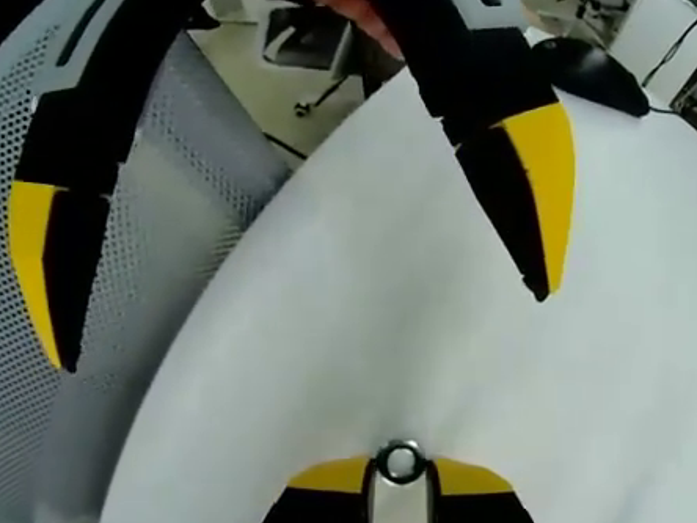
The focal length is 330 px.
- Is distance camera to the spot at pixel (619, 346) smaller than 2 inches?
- nope
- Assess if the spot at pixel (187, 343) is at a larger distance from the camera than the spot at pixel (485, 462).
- yep
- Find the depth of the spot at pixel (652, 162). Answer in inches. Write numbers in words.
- six inches
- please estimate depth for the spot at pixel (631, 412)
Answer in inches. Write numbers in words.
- four inches
